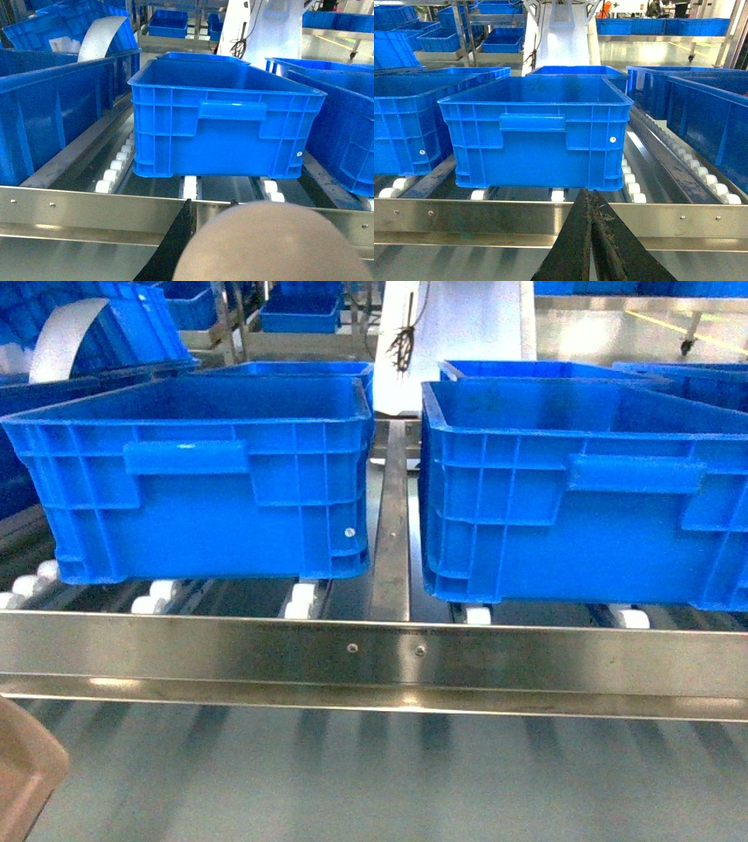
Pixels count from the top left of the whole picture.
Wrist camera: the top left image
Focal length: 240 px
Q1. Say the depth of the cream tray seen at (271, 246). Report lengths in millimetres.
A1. 70 millimetres

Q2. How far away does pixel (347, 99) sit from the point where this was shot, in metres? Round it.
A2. 0.42 metres

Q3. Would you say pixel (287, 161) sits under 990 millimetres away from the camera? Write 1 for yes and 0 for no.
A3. 1

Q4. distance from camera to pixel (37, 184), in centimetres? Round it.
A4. 35 centimetres

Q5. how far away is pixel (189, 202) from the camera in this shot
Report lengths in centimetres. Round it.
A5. 13 centimetres

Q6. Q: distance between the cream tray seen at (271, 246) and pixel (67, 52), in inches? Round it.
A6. 35 inches

